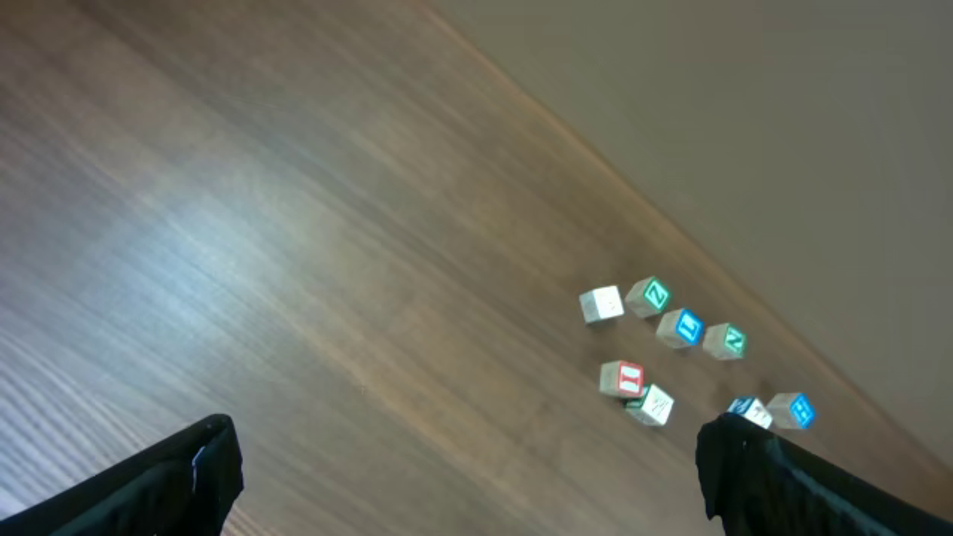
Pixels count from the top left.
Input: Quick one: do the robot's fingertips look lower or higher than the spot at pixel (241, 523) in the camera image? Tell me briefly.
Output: In the camera image, the robot's fingertips appear higher than the spot at pixel (241, 523).
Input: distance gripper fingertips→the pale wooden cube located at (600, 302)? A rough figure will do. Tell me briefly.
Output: About 42 centimetres from the pale wooden cube located at (600, 302).
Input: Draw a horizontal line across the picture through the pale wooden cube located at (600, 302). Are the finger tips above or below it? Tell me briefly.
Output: The finger tips appear below the pale wooden cube located at (600, 302) in the picture.
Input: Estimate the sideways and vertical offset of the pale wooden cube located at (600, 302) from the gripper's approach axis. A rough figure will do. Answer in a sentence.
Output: Aligning the claw with the pale wooden cube located at (600, 302) in gripper coordinates takes 12 centimetres right and 18 centimetres down.
